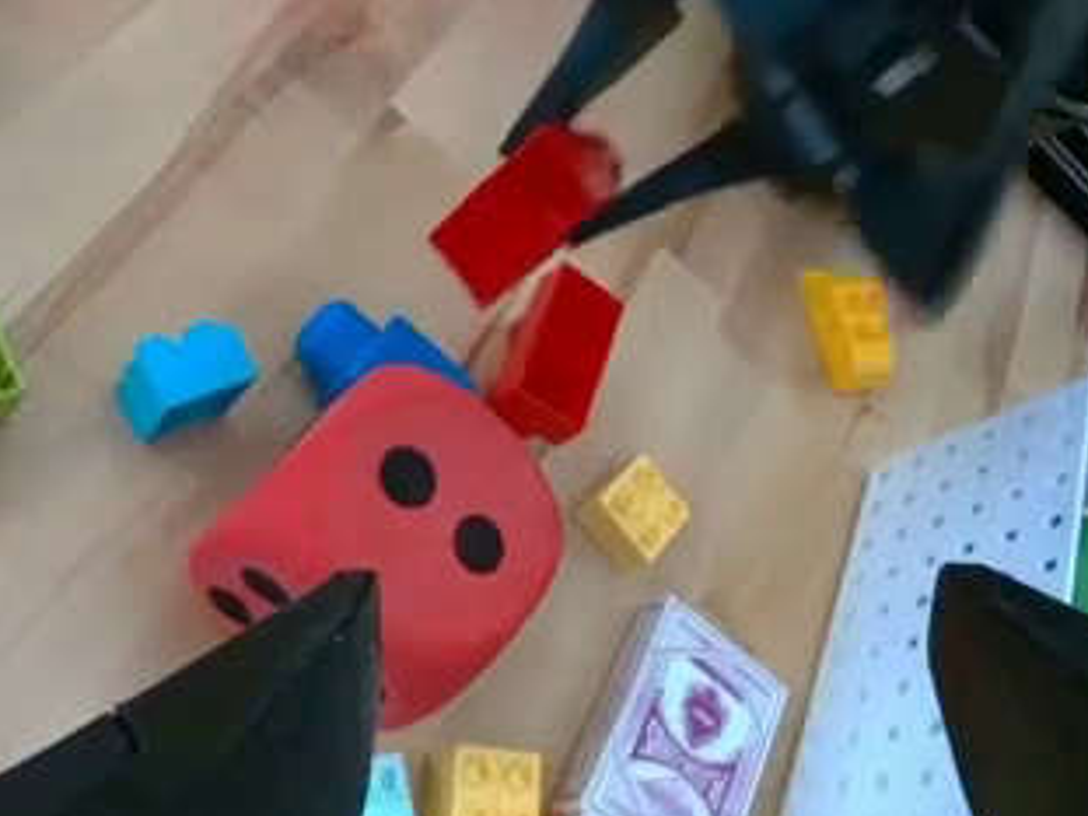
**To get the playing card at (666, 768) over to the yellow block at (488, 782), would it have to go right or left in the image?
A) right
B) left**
B

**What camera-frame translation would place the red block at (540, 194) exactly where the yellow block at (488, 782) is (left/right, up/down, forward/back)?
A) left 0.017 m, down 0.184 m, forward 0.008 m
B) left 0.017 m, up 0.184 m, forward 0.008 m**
A

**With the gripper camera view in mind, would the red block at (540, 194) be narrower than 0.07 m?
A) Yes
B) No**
A

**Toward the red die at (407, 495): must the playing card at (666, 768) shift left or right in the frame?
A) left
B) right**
A

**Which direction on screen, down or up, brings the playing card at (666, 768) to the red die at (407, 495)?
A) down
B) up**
B

